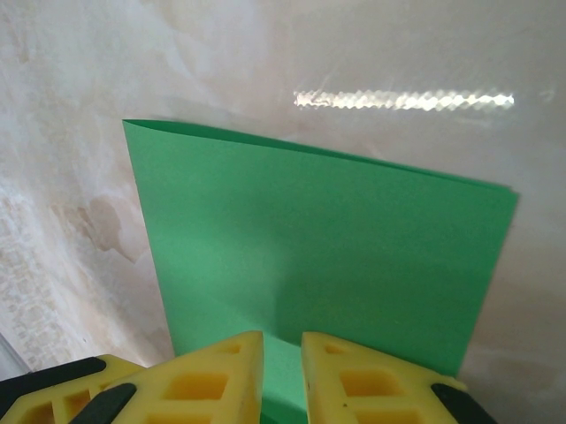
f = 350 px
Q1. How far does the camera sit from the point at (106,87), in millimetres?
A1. 110 mm

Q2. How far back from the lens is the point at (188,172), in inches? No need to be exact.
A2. 4 in

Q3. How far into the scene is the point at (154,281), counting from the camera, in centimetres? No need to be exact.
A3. 14 cm

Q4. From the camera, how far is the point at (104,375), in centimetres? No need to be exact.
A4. 12 cm

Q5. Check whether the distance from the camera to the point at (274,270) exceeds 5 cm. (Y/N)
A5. Y

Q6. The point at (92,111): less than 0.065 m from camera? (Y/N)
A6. N

